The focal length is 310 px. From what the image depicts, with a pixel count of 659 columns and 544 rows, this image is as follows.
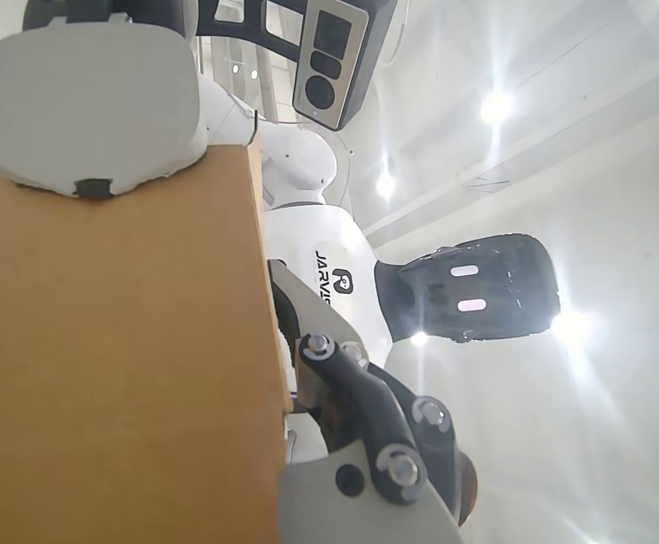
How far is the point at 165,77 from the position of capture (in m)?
0.067

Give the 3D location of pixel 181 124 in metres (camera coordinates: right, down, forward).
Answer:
(-0.036, -0.036, 0.069)

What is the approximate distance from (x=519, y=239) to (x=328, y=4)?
448mm

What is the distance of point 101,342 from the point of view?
0.055 meters

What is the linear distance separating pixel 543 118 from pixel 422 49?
73.57 inches

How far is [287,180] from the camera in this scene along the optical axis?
1.608ft

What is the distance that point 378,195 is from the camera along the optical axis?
535.4 cm

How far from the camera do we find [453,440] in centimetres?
7.4

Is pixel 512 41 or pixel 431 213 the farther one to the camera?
pixel 431 213

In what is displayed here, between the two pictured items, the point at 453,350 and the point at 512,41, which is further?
the point at 453,350

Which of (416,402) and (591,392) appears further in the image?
(591,392)

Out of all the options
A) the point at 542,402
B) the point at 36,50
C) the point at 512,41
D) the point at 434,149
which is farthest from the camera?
the point at 434,149

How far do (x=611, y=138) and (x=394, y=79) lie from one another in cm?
280.2

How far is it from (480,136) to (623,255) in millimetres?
2130

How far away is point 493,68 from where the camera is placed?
12.928 feet

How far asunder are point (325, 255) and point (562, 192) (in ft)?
14.897

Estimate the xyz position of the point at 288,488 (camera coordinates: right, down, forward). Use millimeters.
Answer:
(-7, 40, 57)

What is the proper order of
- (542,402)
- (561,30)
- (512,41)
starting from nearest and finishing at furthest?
(561,30) → (512,41) → (542,402)

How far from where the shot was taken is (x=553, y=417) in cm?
413.7

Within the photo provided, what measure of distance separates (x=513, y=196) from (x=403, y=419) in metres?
4.860

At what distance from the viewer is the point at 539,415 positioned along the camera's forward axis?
4225 millimetres

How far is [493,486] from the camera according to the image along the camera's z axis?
4.585 metres

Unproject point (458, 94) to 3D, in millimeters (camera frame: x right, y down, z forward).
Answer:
(1746, -2407, 4280)
